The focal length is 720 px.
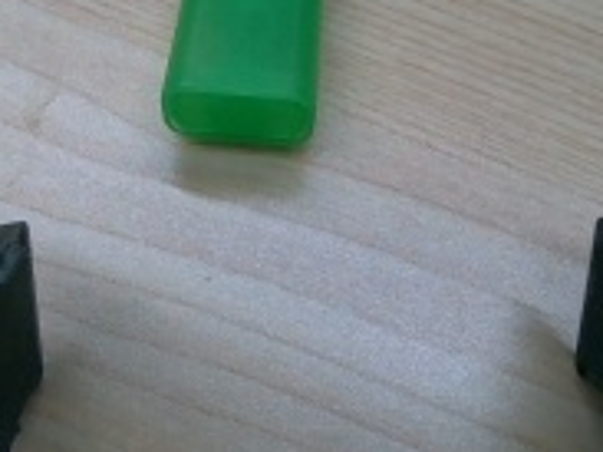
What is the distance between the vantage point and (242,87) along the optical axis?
0.108 m

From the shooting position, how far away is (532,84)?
132mm

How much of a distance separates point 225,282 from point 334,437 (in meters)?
0.028

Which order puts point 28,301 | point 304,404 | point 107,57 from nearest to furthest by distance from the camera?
1. point 28,301
2. point 304,404
3. point 107,57

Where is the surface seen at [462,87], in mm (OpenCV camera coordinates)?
(29, -25, 130)

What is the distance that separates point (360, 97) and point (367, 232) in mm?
27

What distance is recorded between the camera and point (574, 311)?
0.369 feet

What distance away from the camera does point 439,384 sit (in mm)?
106

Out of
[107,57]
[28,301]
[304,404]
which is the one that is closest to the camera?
[28,301]

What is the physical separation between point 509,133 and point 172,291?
6.4 cm

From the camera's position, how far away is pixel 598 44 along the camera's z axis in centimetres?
13.7

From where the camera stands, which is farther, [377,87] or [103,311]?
[377,87]

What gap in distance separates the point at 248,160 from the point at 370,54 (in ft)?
0.105

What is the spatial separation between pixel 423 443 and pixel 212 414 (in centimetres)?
3.0

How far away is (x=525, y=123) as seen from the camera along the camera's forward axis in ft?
0.419

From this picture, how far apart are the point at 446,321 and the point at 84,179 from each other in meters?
0.062

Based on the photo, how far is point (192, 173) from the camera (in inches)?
4.67

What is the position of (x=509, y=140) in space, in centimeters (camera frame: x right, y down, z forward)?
(3.5, -1.5, 12.6)

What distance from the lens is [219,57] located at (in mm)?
110

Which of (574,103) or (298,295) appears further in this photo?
(574,103)

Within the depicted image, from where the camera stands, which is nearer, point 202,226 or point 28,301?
point 28,301

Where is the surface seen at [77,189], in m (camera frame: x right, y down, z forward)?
(-0.037, -0.006, 0.116)

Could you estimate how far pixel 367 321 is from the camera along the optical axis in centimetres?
10.9
